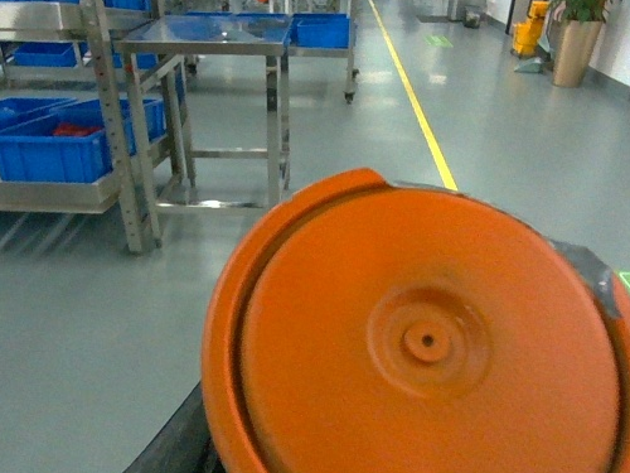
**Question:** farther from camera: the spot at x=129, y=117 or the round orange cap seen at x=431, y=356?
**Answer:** It would be the spot at x=129, y=117.

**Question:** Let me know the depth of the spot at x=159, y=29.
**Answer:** It's 181.3 centimeters away.

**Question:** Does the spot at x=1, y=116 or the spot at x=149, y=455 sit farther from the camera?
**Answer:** The spot at x=1, y=116, by depth.

